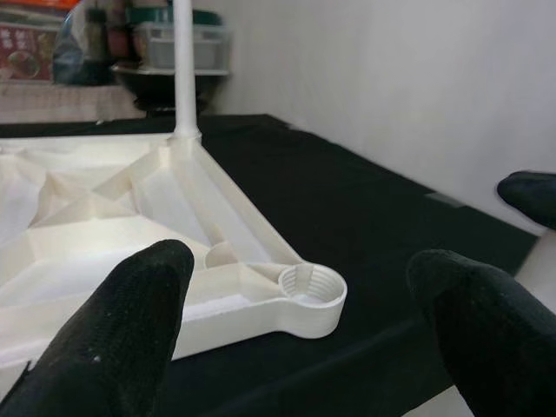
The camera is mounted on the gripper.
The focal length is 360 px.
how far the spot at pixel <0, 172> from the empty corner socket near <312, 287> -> roughly 44.9 cm
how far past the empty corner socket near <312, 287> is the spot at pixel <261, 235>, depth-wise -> roughly 7.0 cm
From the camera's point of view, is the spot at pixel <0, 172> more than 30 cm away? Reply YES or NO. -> YES
